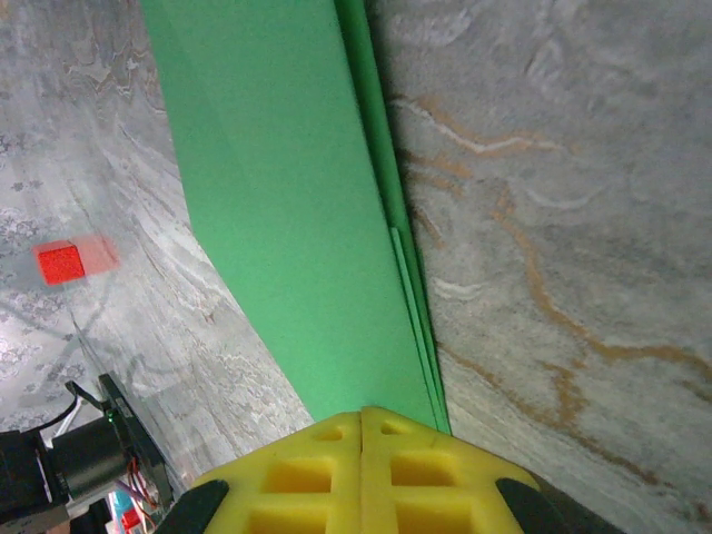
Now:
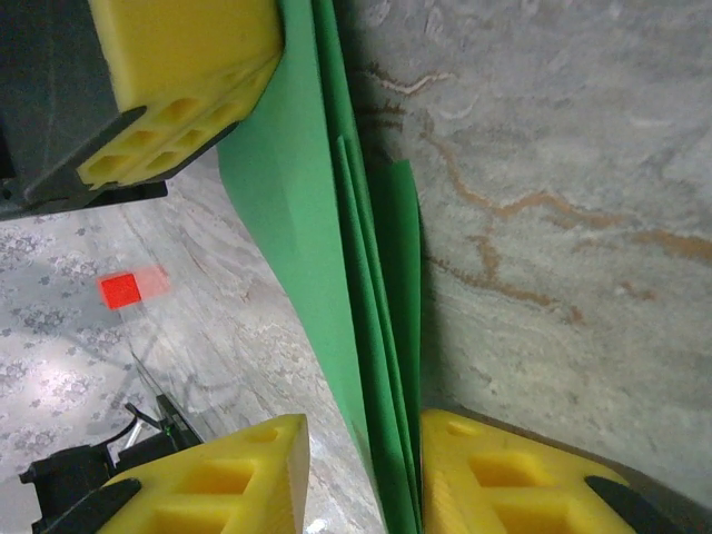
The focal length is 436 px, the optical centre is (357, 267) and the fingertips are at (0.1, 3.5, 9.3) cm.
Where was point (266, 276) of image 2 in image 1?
[236, 307]
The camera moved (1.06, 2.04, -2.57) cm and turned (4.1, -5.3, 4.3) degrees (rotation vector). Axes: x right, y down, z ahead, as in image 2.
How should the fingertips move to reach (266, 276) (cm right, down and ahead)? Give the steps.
Same point in image 1: (236, 307)
Lens distortion: small
Without the rotation = (236, 307) rotated by (-4.1, 5.3, -4.3) degrees = (282, 345)
Disparity in y = 345 - 276 = 69 px
Pixels from centre = 345 - 267 = 78 px
Depth = (focal length × move down - pixels from centre × move ahead) / disparity = (436 × 2.04 - 78 × (-2.57)) / 69 = (889.44 - (-200.46)) / 69 = 1089.9 / 69 = 15.8 cm
Right of the camera = (x - centre x) × depth / focal length = (266 - 357) × 15.8 / 436 = -3.3 cm
Down from the camera = (y - centre y) × depth / focal length = (276 - 267) × 15.8 / 436 = 0.3 cm
From the fingertips = (right, down, depth) - fingertips = (-3.3, 0.3, 15.8) - (0.1, 3.5, 9.3) = (-3.4, -3.2, 6.5) cm
Would closing now pinch that exact spot? no
